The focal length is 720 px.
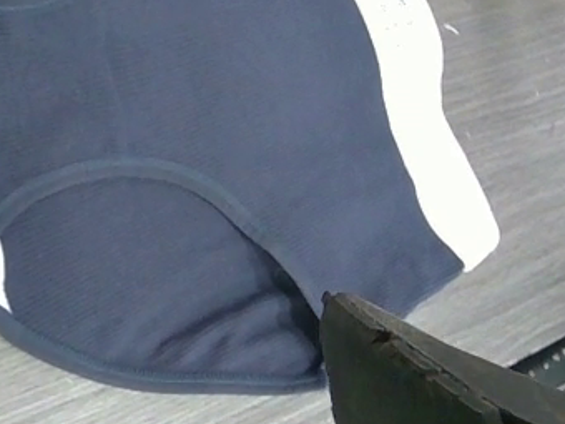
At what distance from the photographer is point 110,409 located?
0.26 m

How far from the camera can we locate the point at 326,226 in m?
0.32

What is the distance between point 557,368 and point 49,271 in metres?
0.30

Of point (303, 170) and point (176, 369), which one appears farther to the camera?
point (303, 170)

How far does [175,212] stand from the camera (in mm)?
276

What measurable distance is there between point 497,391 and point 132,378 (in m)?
0.19

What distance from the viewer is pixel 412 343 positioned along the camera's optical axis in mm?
112

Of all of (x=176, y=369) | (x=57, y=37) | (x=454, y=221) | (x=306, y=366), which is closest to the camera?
(x=57, y=37)

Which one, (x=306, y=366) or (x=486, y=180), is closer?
(x=306, y=366)

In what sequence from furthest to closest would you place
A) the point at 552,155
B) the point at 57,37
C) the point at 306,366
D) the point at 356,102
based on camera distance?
the point at 552,155 > the point at 356,102 > the point at 306,366 > the point at 57,37

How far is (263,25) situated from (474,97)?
0.13 m

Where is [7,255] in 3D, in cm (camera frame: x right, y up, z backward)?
(-9.4, -1.5, -23.3)

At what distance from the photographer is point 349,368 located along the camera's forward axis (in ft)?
0.44

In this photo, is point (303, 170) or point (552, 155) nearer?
point (303, 170)

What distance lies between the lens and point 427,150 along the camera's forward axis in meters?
0.36

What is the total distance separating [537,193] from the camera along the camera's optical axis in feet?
1.36

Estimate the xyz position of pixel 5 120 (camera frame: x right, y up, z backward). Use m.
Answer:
(-0.093, 0.031, -0.231)

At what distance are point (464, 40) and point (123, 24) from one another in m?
0.18

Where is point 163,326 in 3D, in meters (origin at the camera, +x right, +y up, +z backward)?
(-0.046, -0.044, -0.273)

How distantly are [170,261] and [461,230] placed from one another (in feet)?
0.52

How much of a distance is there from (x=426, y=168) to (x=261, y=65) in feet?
0.34

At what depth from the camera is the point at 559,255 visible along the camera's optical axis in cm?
42.9

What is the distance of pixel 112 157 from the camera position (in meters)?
0.26
